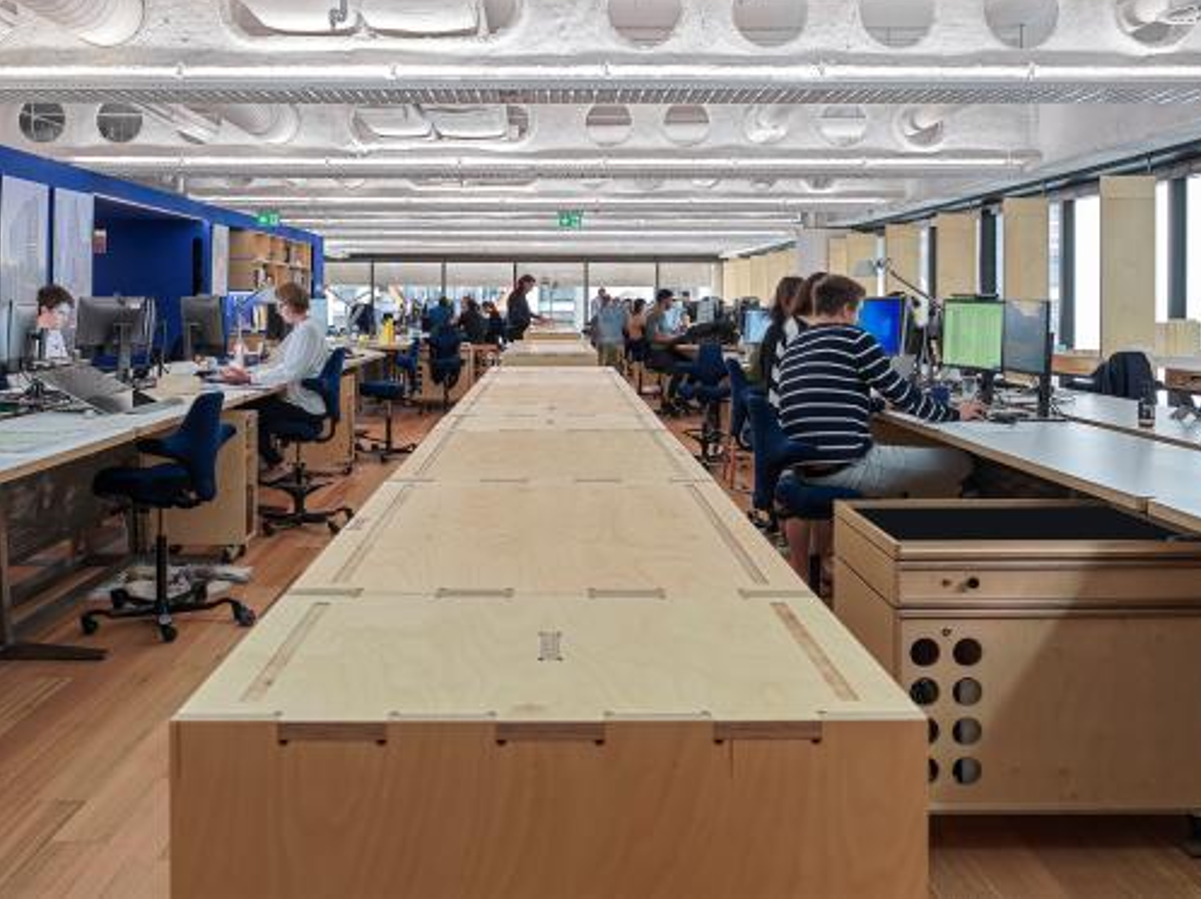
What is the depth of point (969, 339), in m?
5.73
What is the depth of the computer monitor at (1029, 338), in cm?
521.5
